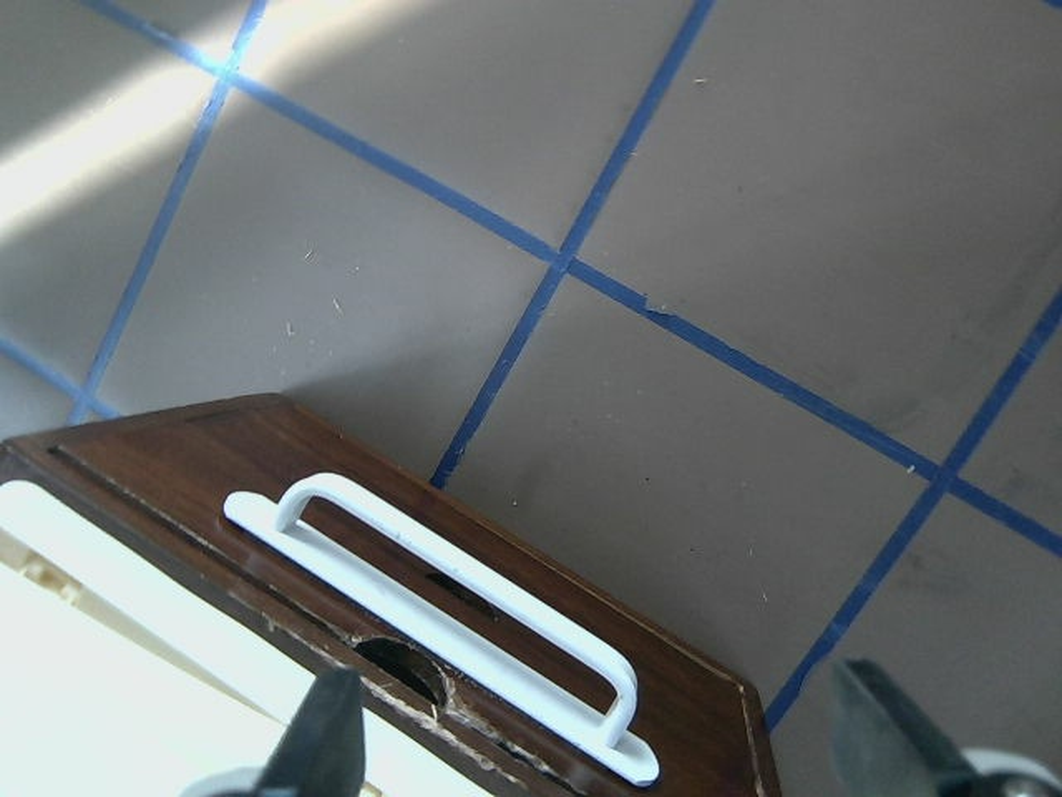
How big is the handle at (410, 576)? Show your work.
Real span ≈ 16.3 cm
Endpoints: (284, 493), (630, 720)
Apparent span = √((630 - 284)² + (720 - 493)²) = 414 px
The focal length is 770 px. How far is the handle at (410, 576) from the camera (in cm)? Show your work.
Depth = focal length × real span / apparent span = 770 × 16.3 / 414 = 30.3 cm
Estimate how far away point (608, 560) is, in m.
0.457
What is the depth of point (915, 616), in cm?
42.7
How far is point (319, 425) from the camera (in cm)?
46.5
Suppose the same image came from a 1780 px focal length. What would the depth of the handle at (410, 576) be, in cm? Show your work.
Depth = focal length × real span / apparent span = 1780 × 16.3 / 414 = 70.1 cm
